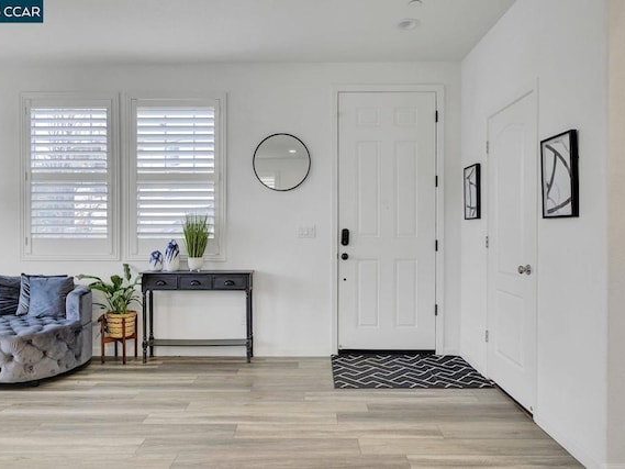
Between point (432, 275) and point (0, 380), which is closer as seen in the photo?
point (0, 380)

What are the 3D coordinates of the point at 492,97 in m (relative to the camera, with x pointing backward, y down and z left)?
(-3.51, -1.05, -1.37)

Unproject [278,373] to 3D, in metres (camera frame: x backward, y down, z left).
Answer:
(-3.73, 1.14, 0.28)

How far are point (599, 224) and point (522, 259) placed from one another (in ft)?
2.75

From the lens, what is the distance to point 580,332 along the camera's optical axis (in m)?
2.34

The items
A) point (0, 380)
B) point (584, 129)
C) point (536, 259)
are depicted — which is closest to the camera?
point (584, 129)

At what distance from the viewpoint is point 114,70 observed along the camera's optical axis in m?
4.22

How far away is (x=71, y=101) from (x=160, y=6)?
64.5 inches

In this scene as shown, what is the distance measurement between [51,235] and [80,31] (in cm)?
185

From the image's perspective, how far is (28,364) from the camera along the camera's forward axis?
331 cm

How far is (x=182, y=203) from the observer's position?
4210mm

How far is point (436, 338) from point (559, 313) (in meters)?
1.80

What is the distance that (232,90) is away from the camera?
4.22 metres

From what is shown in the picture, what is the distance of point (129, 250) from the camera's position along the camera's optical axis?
4212mm

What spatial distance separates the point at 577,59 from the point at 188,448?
288cm

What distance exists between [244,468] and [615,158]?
7.52 feet

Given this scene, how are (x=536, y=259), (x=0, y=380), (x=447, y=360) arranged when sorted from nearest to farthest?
(x=536, y=259) → (x=0, y=380) → (x=447, y=360)

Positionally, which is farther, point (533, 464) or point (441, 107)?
point (441, 107)

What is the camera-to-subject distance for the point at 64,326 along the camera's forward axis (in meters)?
3.55

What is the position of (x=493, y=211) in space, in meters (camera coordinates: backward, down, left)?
(-3.47, -0.17, -1.36)

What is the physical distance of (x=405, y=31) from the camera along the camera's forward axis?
3.54m

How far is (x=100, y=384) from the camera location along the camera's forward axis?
3.45 metres
